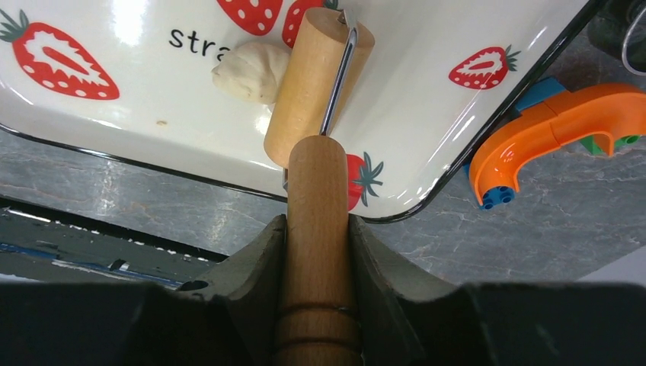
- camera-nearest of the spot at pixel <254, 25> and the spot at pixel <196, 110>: The spot at pixel <254, 25>
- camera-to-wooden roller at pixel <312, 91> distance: 7.1in
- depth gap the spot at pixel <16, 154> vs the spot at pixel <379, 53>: 1.7in
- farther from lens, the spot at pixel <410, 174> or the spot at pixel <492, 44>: The spot at pixel <410, 174>
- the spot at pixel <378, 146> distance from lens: 10.7in
